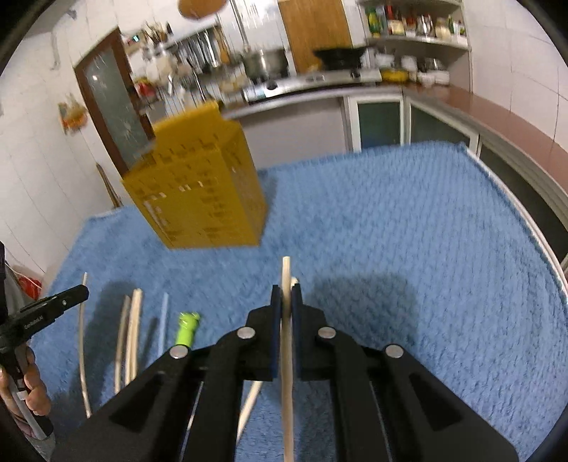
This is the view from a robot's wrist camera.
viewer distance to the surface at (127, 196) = 188.5 cm
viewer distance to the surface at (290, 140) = 110.3 cm
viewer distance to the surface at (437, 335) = 14.1 cm
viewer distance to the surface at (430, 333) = 14.4 cm
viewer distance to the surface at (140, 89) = 112.9 cm
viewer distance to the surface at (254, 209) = 25.8 cm
